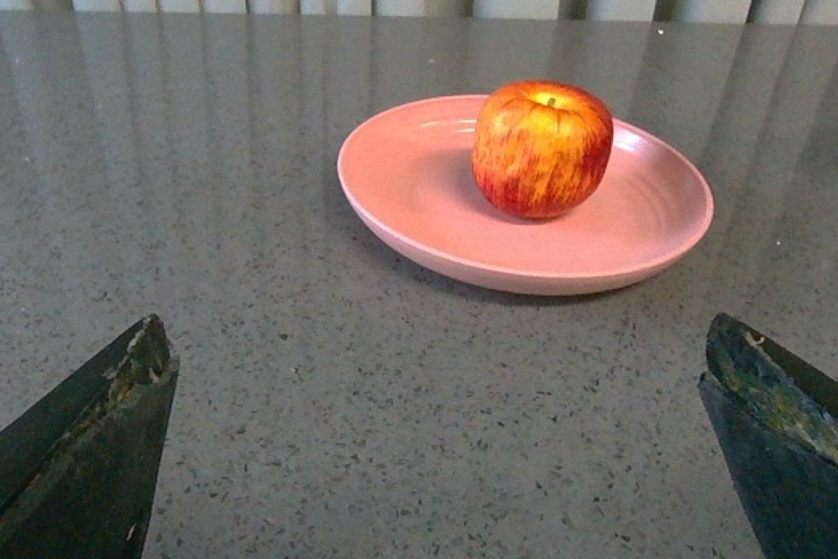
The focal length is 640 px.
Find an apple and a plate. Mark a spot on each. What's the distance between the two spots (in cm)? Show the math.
Apple: at (541, 143), depth ≈ 29.9 cm
Plate: at (403, 163), depth ≈ 38.3 cm
Offset across the image ≈ 6.0 cm
Depth offset = 38.3 − 29.9 = 8.4 cm
Total distance = √(offset across the image² + depth offset²) = √(6.0² + 8.4²) = 10.3 cm
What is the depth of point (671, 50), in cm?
63.2
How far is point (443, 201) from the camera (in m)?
0.355
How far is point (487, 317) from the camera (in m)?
0.278
